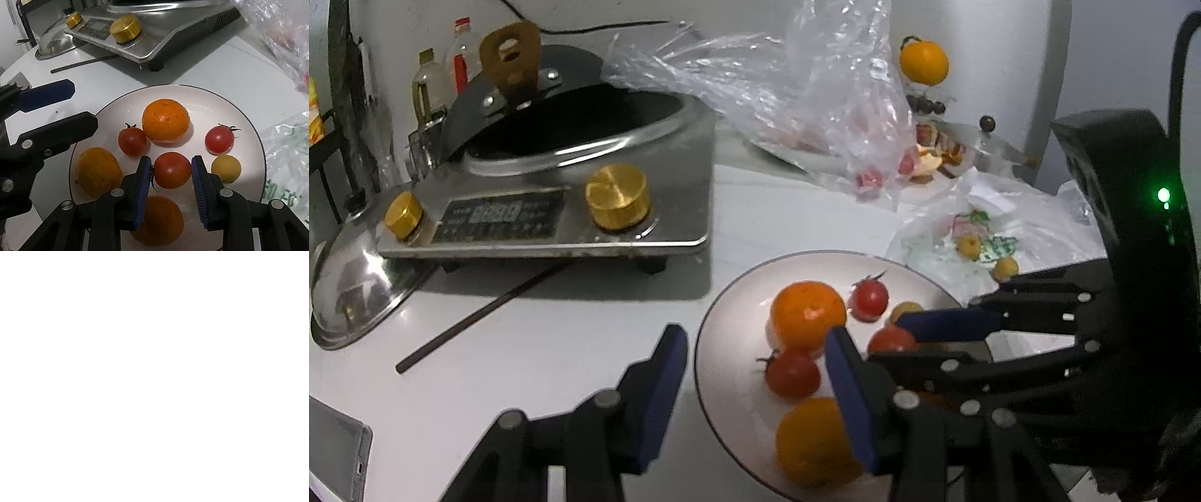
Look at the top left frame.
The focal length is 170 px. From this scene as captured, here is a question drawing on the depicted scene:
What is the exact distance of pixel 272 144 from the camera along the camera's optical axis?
15.2 centimetres

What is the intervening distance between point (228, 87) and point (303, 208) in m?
0.185

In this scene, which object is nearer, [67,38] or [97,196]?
[97,196]

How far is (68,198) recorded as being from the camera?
6.21 inches

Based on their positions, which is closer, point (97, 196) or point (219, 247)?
point (219, 247)

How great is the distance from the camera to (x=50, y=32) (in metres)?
0.420

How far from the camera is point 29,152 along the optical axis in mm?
72

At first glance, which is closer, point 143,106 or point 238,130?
point 238,130

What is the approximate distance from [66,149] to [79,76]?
0.242 meters

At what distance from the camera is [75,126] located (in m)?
0.100

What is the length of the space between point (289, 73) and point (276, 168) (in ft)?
0.614

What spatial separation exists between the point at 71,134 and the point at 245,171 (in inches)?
5.43

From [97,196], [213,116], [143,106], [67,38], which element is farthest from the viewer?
[67,38]

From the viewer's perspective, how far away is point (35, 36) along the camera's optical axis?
762 mm

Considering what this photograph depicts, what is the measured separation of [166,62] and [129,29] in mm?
106

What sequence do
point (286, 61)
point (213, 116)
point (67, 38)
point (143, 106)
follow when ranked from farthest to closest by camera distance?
point (67, 38) > point (286, 61) > point (143, 106) > point (213, 116)

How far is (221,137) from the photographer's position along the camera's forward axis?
0.143 meters

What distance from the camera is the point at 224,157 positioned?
0.431ft

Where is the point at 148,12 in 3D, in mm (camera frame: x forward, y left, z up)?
(240, 15, 188)

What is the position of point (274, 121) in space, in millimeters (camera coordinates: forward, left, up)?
(174, -148, 3)

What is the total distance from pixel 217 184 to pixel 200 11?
0.248m

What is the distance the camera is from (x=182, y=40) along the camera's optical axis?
23.9 cm

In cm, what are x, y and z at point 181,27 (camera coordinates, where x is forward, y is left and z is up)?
(18.4, -3.1, 12.1)
